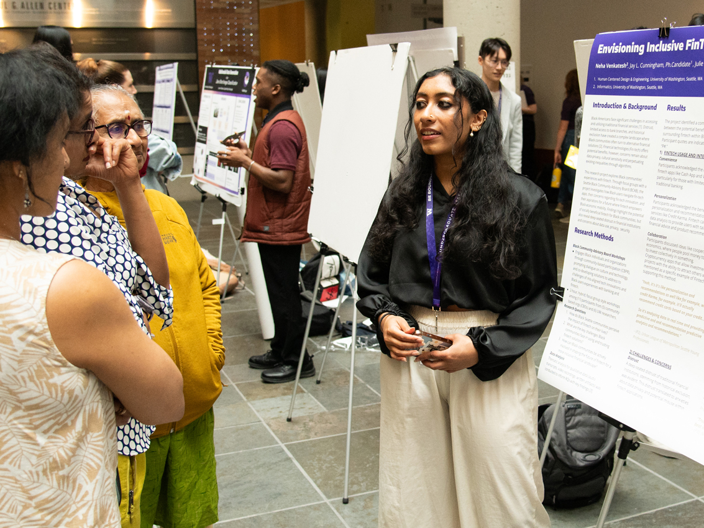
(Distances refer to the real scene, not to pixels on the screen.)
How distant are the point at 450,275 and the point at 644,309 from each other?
1.64 ft

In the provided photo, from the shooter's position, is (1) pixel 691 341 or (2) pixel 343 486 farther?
(2) pixel 343 486

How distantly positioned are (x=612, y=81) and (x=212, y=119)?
408 cm

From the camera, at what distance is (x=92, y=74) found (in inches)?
101

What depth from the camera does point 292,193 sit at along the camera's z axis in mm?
4133

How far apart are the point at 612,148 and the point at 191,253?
1.11 metres

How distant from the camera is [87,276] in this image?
1035 mm

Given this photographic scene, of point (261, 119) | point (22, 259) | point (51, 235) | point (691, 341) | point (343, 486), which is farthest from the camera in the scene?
point (261, 119)

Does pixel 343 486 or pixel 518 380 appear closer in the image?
pixel 518 380

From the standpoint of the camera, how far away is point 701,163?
158cm

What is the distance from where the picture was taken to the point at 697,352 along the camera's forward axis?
160 centimetres

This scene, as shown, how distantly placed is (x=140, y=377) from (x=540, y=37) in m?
10.8

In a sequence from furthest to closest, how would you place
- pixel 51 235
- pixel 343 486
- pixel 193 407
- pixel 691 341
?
pixel 343 486 > pixel 193 407 > pixel 691 341 > pixel 51 235

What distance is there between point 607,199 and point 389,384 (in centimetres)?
79

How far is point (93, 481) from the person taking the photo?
3.66 ft

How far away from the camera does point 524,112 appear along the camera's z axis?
407 inches

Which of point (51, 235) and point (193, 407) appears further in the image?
point (193, 407)

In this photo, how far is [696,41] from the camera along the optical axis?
1.59 m

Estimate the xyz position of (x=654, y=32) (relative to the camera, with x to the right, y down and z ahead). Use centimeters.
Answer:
(72, -55, 171)

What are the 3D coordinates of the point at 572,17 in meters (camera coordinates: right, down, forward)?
(3.10, -3.47, 10.20)

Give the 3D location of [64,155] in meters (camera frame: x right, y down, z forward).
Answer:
(-0.42, -0.16, 1.08)

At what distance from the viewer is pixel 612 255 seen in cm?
182

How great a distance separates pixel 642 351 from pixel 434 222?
645 mm
